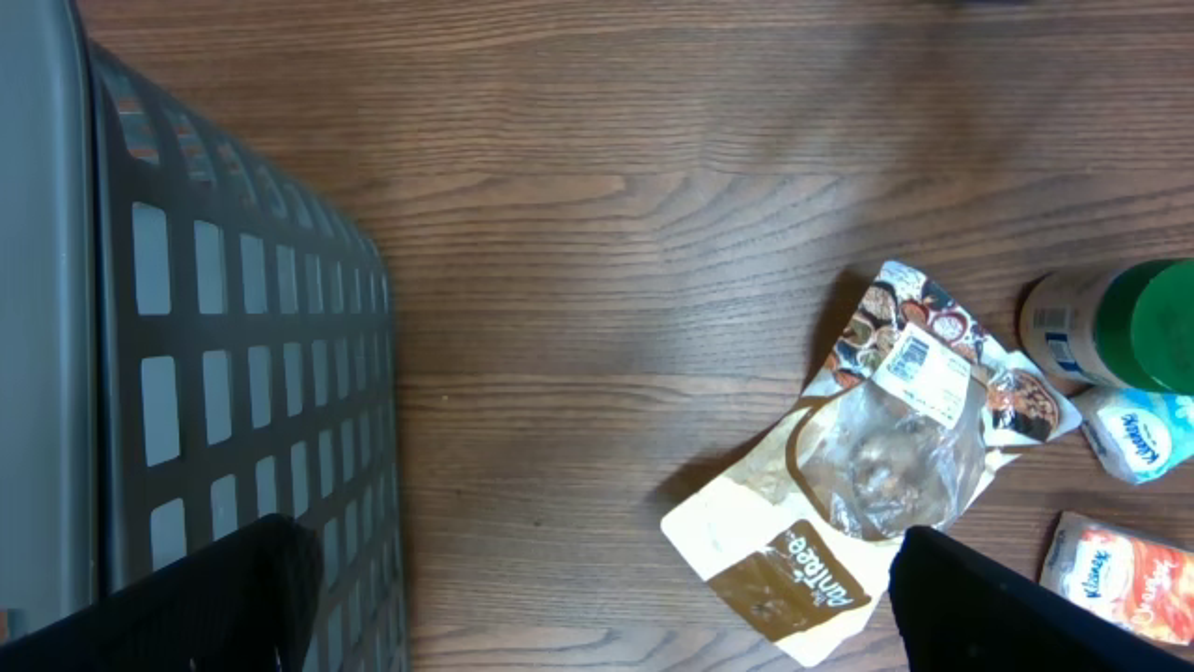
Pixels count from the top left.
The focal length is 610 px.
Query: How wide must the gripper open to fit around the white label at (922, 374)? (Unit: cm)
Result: 4.7 cm
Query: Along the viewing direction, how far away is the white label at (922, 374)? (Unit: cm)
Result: 32.0 cm
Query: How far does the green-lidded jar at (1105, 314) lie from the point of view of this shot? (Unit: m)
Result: 0.295 m
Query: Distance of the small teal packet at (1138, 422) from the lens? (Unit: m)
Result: 0.335 m
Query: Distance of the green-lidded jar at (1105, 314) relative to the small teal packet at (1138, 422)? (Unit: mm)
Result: 89 mm
